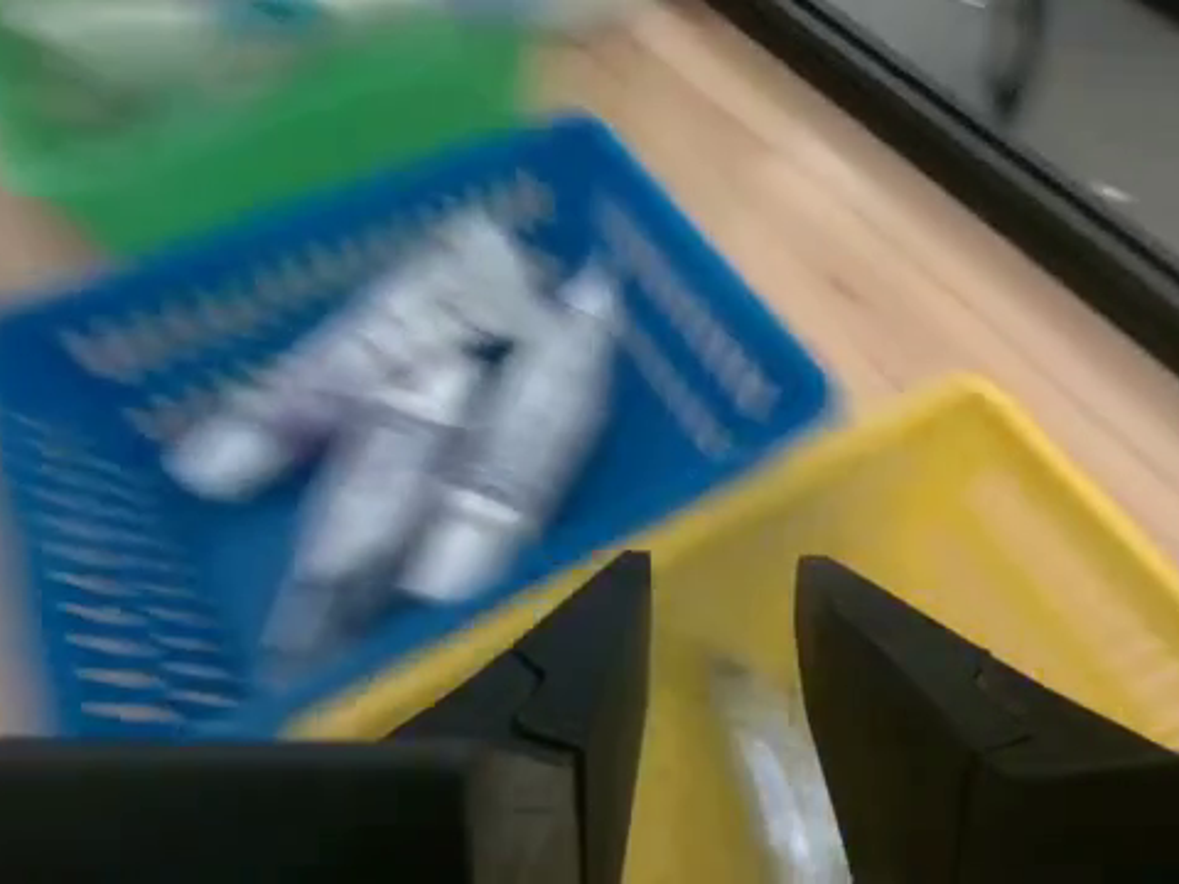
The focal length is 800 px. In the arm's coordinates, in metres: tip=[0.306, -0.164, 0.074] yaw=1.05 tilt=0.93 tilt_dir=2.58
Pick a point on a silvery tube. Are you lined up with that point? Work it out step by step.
Silvery tube: at (772, 752)
Spot straight below the gripper: (694, 730)
Offset right in the image ≈ 0.015 m
Offset up in the image ≈ -0.008 m
Image right, in the arm's axes = (cos(yaw), sin(yaw)) = (cos(1.05), sin(1.05)) = (0.498, 0.867)
Image up, in the arm's axes = (-sin(yaw), cos(yaw)) = (-0.867, 0.498)
Move = offset right × image right + offset up × image up = 0.015 × (0.498, 0.867) + (-0.008) × (-0.867, 0.498) = (0.014, 0.009) m
New position = tip + move = (0.306, -0.164) + (0.014, 0.009) = (0.320, -0.155) m
Length of the move = √(0.014² + 0.009²) = 0.017 m
Lined up (within 0.02 m)? 0.017 < 0.02, so yes
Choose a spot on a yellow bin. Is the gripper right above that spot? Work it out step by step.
Yellow bin: at (1064, 566)
Spot straight below the gripper: (694, 730)
Offset right in the image ≈ 0.075 m
Offset up in the image ≈ 0.024 m
Image right, in the arm's axes = (cos(yaw), sin(yaw)) = (cos(1.05), sin(1.05)) = (0.498, 0.867)
Image up, in the arm's axes = (-sin(yaw), cos(yaw)) = (-0.867, 0.498)
Move = offset right × image right + offset up × image up = 0.075 × (0.498, 0.867) + 0.024 × (-0.867, 0.498) = (0.017, 0.077) m
New position = tip + move = (0.306, -0.164) + (0.017, 0.077) = (0.323, -0.087) m
Length of the move = √(0.017² + 0.077²) = 0.079 m
Lined up (within 0.02 m)? 0.079 ≥ 0.02, so no
